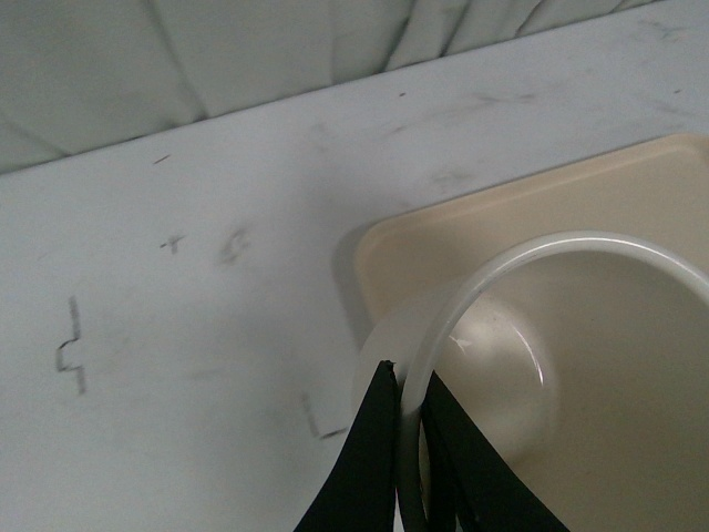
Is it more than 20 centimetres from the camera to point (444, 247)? Yes
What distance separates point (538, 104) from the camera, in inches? Around 14.8 inches.
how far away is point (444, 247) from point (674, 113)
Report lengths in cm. My estimate is 23.9 centimetres.
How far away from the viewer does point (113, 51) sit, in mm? About 275 millimetres.
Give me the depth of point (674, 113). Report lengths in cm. Point (674, 113) sits about 36.7 centimetres away.
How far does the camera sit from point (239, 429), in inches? 10.7 inches or so.
